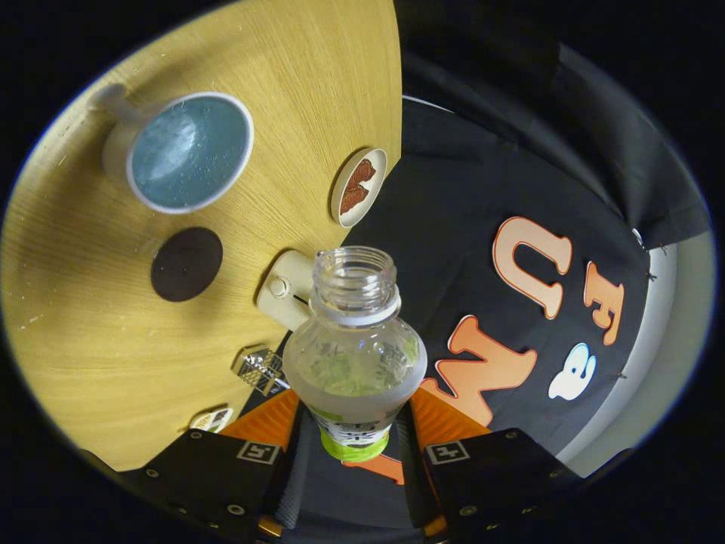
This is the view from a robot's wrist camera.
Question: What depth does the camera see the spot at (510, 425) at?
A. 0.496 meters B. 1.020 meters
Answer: A.

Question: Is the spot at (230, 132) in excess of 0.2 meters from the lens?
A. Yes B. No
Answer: B.

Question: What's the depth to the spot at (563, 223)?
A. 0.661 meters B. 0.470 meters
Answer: A.

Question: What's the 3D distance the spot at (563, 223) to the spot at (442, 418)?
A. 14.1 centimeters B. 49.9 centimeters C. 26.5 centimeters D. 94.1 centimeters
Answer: D.

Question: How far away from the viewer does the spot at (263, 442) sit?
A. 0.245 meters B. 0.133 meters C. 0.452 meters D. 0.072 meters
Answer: D.

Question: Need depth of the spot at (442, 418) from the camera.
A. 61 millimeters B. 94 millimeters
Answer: B.

